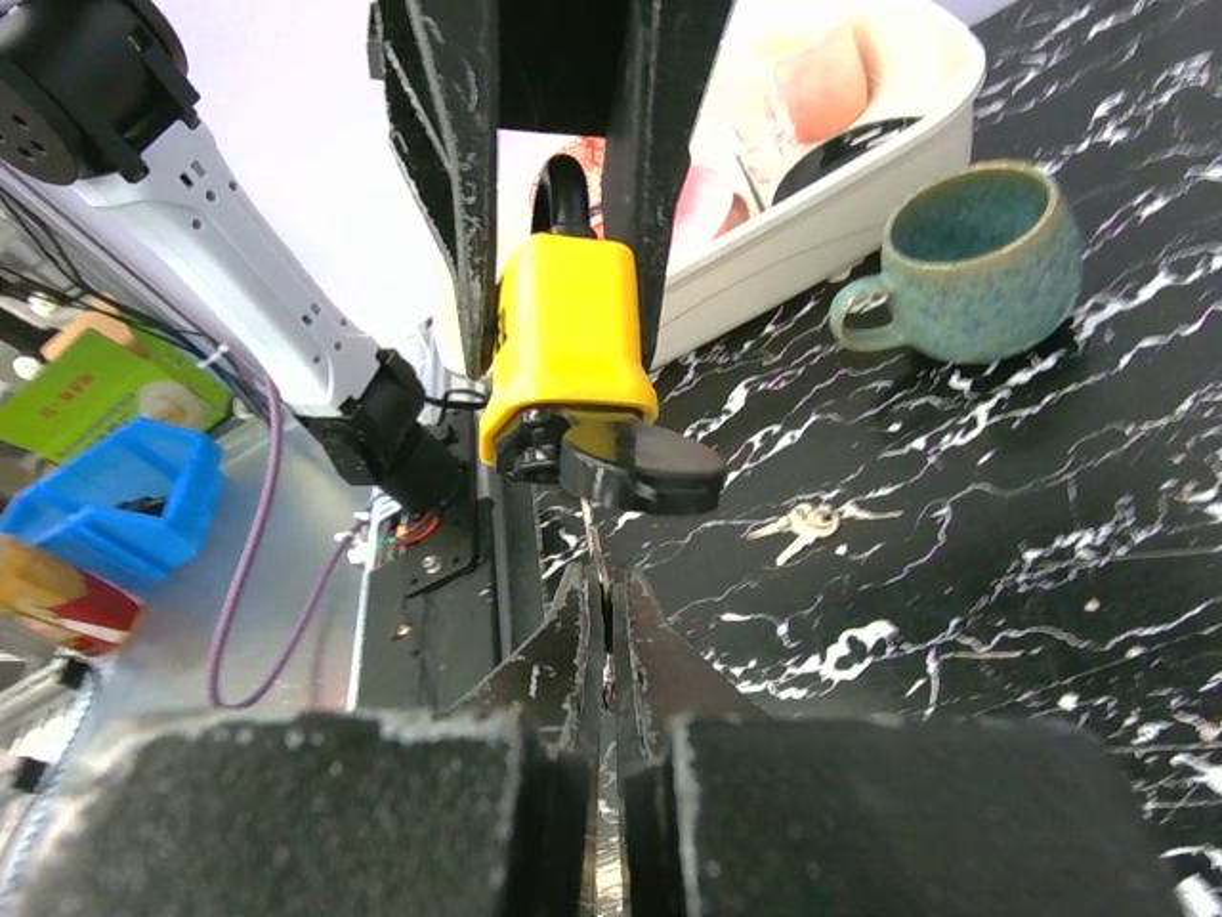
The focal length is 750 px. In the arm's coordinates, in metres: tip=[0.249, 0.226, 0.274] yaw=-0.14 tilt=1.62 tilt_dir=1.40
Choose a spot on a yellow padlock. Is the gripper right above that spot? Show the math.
Yellow padlock: pixel (566, 310)
Going straight down, the gripper lands at: (886, 882)
Offset right in the picture ≈ 0.013 m, after correcting for the viewing angle (in raw pixels, the point is left of the landing spot)
Offset up in the picture ≈ 0.023 m
Picture right, in the arm's axes = (cos(yaw), sin(yaw)) = (cos(-0.14), sin(-0.14)) = (0.990, -0.140)
Picture up, in the arm's axes = (-sin(yaw), cos(yaw)) = (0.140, 0.990)
Move = offset right × picture right + offset up × picture up = 0.013 × (0.990, -0.140) + 0.023 × (0.140, 0.990) = (0.016, 0.021) m
New position = tip + move = (0.249, 0.226) + (0.016, 0.021) = (0.265, 0.247) m
Length of the move = √(0.016² + 0.021²) = 0.026 m
Lined up (within 0.02 m)? 0.026 ≥ 0.02, so no
